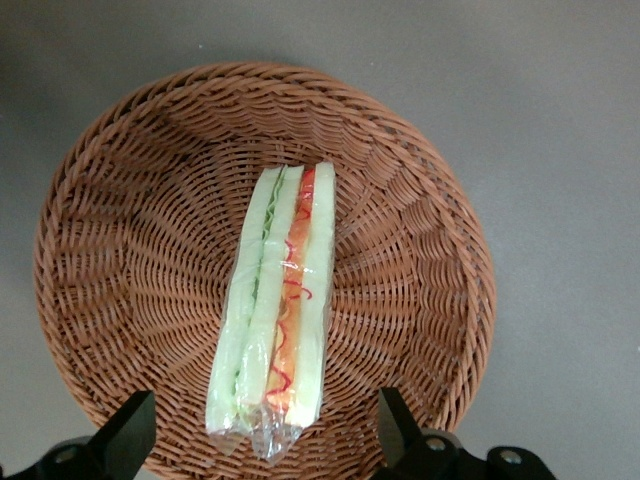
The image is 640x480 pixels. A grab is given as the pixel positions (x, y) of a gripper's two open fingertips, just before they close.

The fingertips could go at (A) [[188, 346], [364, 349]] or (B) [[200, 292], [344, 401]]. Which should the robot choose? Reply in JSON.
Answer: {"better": "A", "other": "slips"}

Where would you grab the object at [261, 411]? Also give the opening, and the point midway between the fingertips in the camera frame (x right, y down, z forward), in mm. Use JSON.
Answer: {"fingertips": [[209, 338], [340, 347]], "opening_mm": 65, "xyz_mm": [-24, 48, 189]}

